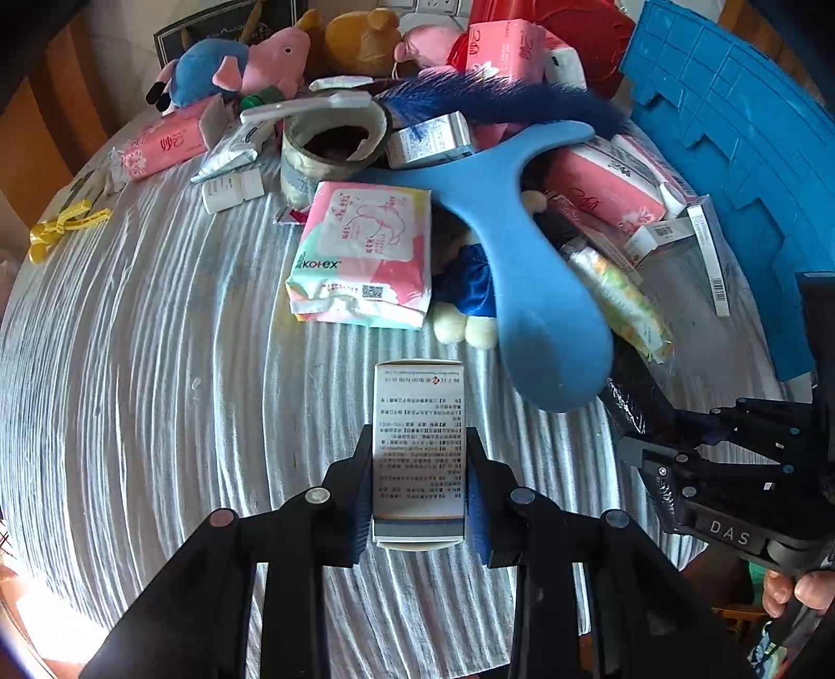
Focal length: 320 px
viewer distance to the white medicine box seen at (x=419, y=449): 0.102 m
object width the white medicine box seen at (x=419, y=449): 0.031 m
